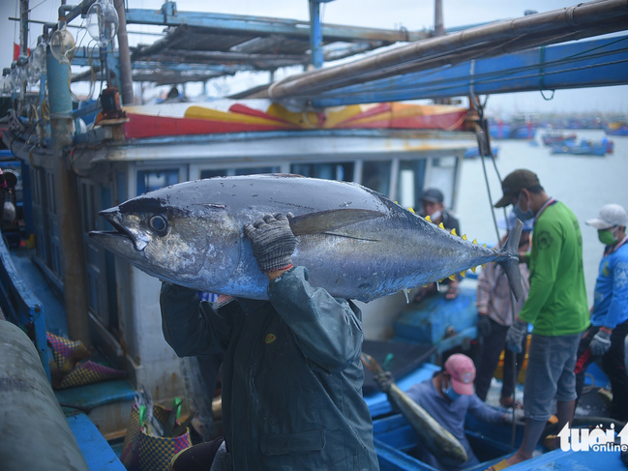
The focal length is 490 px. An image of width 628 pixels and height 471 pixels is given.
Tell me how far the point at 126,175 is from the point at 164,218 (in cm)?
329

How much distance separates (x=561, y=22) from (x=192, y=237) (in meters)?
2.55

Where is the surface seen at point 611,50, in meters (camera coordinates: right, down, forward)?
(1.88, -1.17, 3.03)

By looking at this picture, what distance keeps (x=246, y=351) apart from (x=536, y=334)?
8.66ft

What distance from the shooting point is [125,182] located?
4.57 metres

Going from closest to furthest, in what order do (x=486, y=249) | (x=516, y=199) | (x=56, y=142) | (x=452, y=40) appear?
1. (x=486, y=249)
2. (x=452, y=40)
3. (x=516, y=199)
4. (x=56, y=142)

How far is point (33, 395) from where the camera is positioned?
1425 millimetres

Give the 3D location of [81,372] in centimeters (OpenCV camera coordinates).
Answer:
(-216, 128, 458)

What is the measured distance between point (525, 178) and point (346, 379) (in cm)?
270

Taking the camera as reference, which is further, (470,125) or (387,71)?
(470,125)

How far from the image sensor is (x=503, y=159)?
125ft

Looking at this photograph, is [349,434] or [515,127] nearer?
[349,434]

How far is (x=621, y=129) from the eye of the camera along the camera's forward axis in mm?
14052

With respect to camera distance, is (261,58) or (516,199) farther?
(261,58)

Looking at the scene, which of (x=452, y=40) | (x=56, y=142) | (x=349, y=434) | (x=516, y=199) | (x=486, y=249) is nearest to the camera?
(x=349, y=434)

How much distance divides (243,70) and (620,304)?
24.6 feet

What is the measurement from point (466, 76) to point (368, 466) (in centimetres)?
315

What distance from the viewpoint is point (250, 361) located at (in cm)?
195

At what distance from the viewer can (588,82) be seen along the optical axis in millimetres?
3314

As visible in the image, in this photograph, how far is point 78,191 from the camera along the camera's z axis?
5.59m

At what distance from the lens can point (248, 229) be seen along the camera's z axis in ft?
5.22

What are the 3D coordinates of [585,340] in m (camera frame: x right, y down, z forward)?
(2.61, 1.01, 4.60)

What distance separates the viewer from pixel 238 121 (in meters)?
4.90
